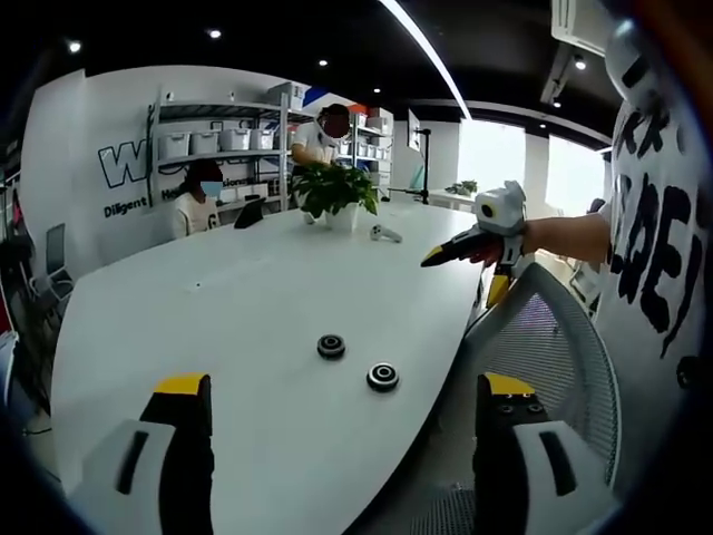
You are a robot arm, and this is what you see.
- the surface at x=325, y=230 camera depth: 1016 mm
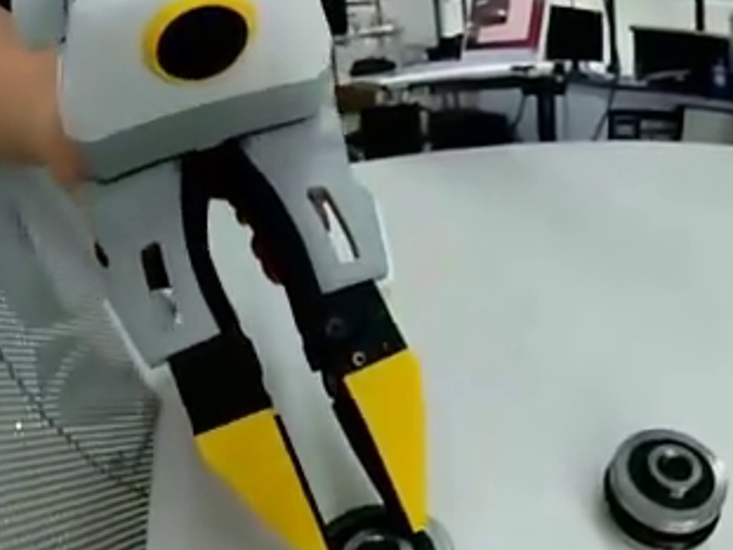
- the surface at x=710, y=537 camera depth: 115 mm
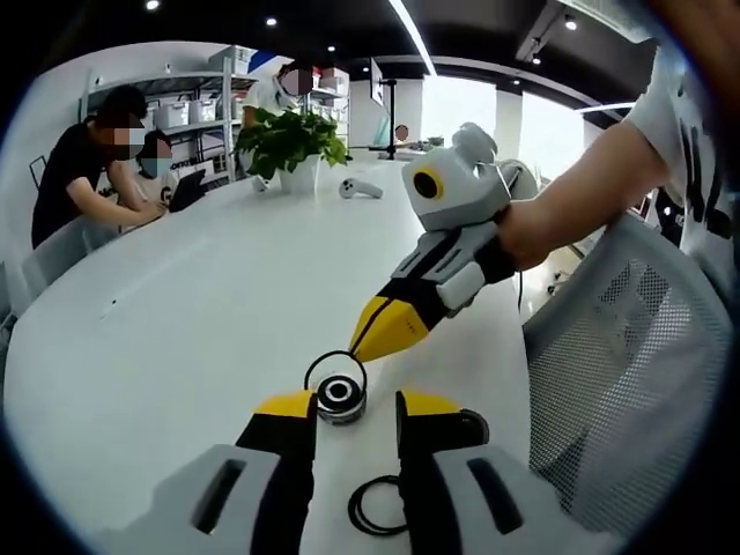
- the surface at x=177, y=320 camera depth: 245 mm
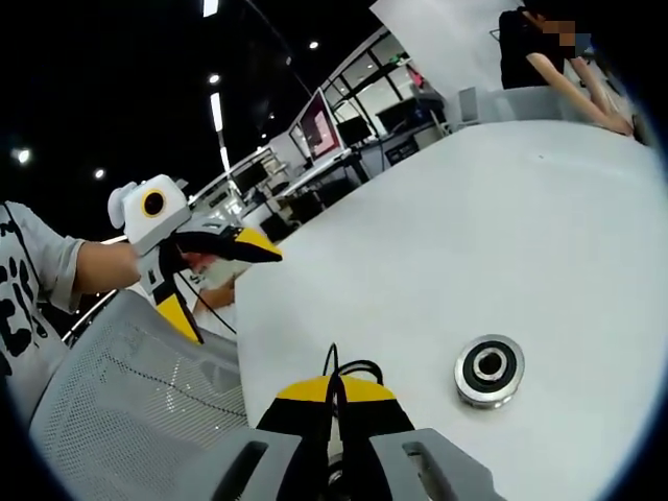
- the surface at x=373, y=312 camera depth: 194 mm
